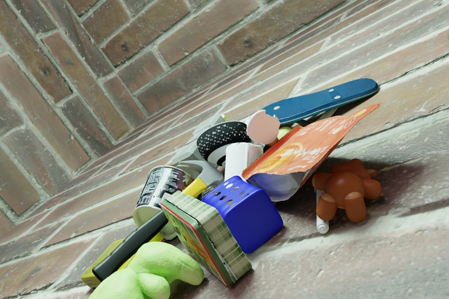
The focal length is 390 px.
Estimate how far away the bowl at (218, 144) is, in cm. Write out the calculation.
Endpoints: (205, 160), (246, 124)
True size ≈ 11.8 cm
Size in the image = √((246 − 205)² + (160 − 124)²) = 55 px
Distance from the camera = focal length × true size / size in the image = 390 × 11.8 / 55 = 83.7 cm
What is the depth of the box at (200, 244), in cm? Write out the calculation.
Endpoints: (175, 191), (234, 283)
True size ≈ 17.7 cm
Size in the image = √((234 − 175)² + (283 − 191)²) = 109 px
Distance from the camera = focal length × true size / size in the image = 390 × 17.7 / 109 = 63.3 cm
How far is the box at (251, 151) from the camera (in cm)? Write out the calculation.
Endpoints: (270, 115), (225, 180)
True size ≈ 15.1 cm
Size in the image = √((270 − 225)² + (180 − 115)²) = 79 px
Distance from the camera = focal length × true size / size in the image = 390 × 15.1 / 79 = 74.5 cm
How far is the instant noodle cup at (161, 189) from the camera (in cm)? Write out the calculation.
Endpoints: (187, 172), (162, 236)
True size ≈ 14.9 cm
Size in the image = √((187 − 162)² + (236 − 172)²) = 69 px
Distance from the camera = focal length × true size / size in the image = 390 × 14.9 / 69 = 84.2 cm
